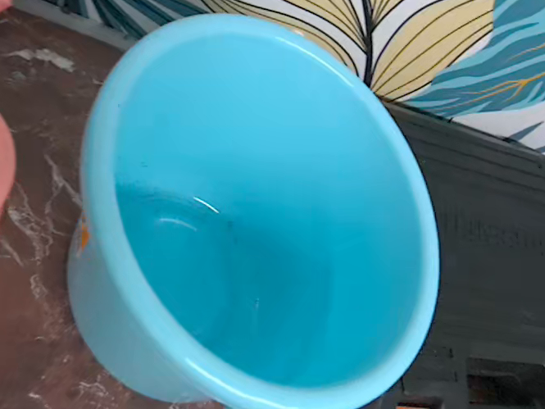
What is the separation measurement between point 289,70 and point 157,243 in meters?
0.17

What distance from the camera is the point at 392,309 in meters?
0.33

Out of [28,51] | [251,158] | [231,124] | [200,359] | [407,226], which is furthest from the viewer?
[28,51]

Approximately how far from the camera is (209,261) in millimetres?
459

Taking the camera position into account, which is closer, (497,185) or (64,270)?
(64,270)

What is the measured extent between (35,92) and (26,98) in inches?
0.40

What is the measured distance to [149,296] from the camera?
236 millimetres

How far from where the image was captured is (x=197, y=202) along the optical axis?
0.46 m

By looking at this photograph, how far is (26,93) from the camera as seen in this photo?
1.430 feet

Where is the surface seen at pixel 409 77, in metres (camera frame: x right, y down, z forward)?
(0.144, -0.128, 0.593)

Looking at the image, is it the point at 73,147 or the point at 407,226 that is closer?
the point at 407,226

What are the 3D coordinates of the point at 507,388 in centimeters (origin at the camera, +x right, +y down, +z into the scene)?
(22.5, 16.5, 56.3)

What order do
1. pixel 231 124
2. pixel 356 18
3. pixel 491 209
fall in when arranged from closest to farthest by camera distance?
pixel 231 124, pixel 356 18, pixel 491 209

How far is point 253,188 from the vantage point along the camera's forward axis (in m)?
0.44

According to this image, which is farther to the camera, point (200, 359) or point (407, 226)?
point (407, 226)

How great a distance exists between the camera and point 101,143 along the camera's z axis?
25.0 cm

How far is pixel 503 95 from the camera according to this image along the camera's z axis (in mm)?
619

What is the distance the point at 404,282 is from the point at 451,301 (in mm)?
173

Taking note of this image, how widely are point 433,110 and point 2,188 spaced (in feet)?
1.61

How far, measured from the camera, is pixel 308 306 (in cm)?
41.0

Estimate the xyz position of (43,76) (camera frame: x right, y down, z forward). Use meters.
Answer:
(-0.195, -0.102, 0.449)

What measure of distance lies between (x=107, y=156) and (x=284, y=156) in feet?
0.60
